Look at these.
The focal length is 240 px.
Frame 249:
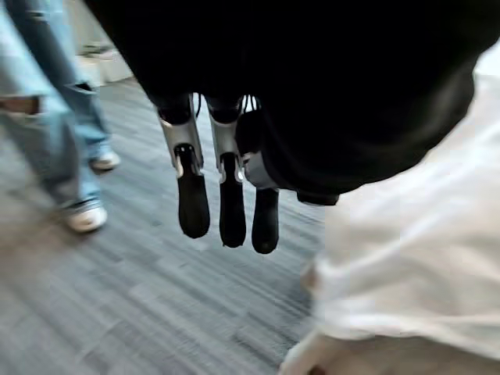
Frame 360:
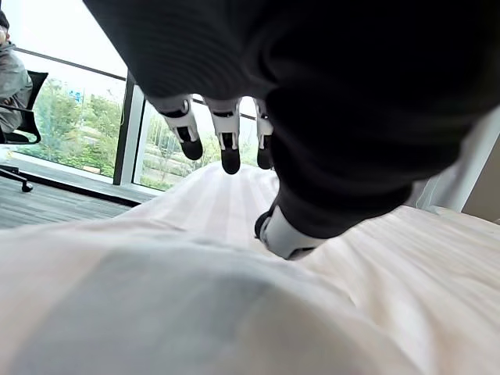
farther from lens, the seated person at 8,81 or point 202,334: the seated person at 8,81
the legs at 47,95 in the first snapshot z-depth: 65.0 centimetres
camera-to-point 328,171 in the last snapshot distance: 6.0 centimetres
